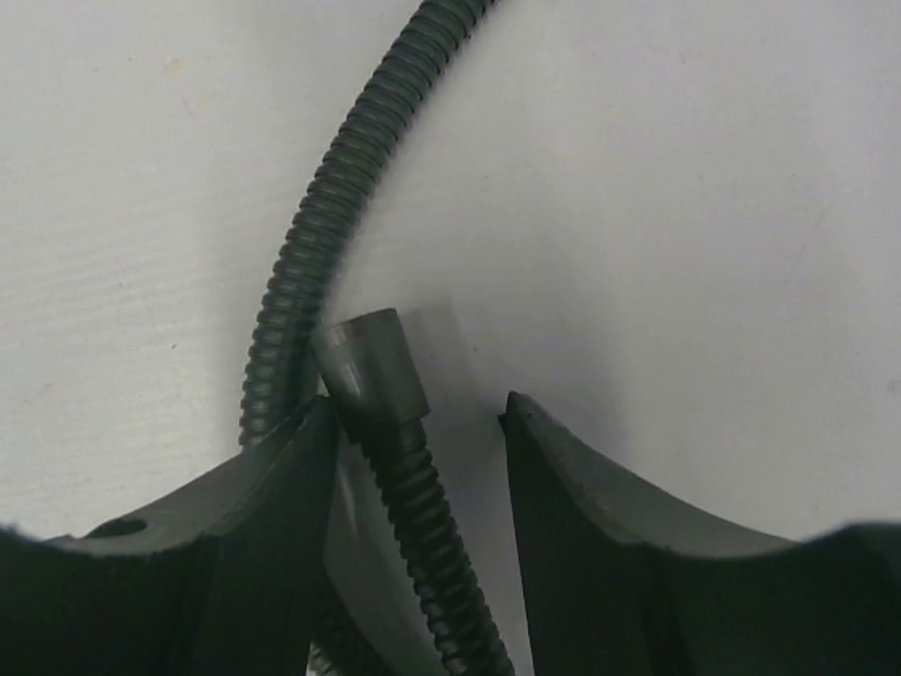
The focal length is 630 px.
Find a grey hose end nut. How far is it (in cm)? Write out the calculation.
Pixel: (362, 354)
Opposite edges: (351, 320), (387, 429)
Size in pixels = √((387 − 351)² + (429 − 320)²) = 115 px
Real size ≈ 2.5 cm
Depth = focal length × real size / size in pixels = 630 × 2.5 / 115 = 13.7 cm
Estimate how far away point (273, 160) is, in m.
0.160
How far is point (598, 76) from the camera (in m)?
0.164
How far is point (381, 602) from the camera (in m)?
0.148
